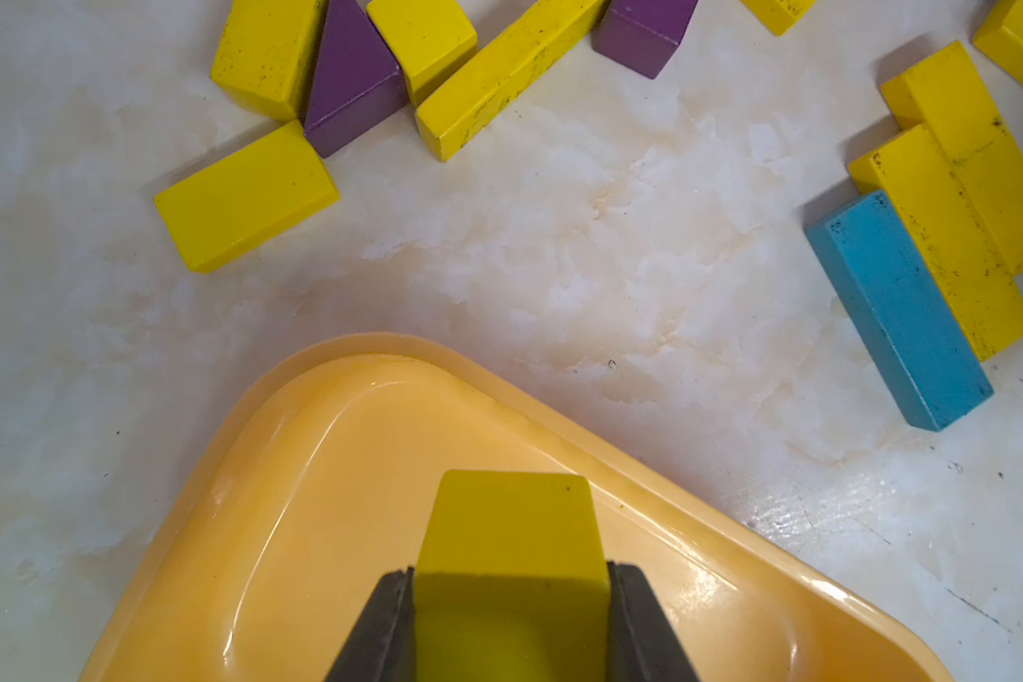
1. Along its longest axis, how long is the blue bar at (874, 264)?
0.090m.
